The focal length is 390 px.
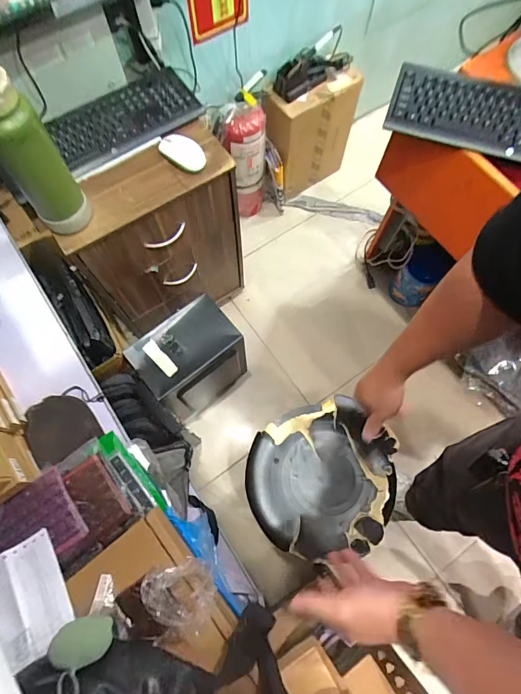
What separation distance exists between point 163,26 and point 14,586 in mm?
1128

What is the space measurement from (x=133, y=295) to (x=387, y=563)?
1.09 m

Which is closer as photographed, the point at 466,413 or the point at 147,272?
the point at 147,272

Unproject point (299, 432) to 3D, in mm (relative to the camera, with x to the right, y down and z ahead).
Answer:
(82, 182, 830)

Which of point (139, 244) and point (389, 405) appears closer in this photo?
point (389, 405)

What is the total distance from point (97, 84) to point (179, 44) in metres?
0.38

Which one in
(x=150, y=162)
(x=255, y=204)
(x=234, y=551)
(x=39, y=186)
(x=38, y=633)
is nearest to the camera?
(x=38, y=633)

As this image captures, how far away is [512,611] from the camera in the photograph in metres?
1.08

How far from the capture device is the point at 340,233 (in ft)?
4.94

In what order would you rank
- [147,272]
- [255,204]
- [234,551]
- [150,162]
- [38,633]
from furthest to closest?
[255,204]
[234,551]
[147,272]
[150,162]
[38,633]

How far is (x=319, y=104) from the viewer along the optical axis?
1.21m

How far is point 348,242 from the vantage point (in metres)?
1.50

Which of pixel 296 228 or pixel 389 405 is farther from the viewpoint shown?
pixel 296 228

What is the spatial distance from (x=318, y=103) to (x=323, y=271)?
0.54 meters

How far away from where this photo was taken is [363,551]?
766 millimetres

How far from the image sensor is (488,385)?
1.19 metres

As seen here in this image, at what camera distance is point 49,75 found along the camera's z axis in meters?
0.75

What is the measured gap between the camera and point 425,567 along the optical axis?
1.17 meters

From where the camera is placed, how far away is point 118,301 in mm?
1010

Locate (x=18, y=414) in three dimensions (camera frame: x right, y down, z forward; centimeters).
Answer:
(-41.1, 11.5, 66.4)

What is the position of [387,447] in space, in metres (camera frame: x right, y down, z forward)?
(0.269, 0.214, 0.829)

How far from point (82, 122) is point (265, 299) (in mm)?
820

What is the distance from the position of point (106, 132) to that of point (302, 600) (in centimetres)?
90.6
